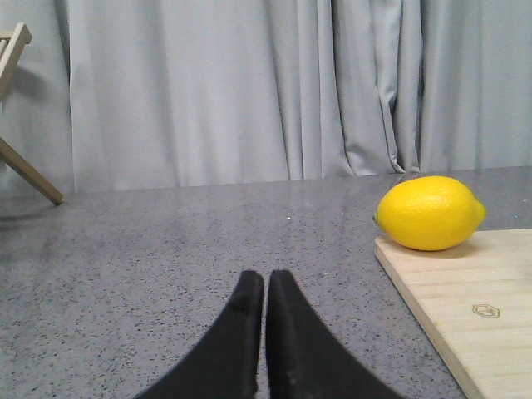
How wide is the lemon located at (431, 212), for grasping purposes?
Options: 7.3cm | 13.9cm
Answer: 7.3cm
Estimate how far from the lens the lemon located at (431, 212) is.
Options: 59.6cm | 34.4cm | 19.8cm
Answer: 34.4cm
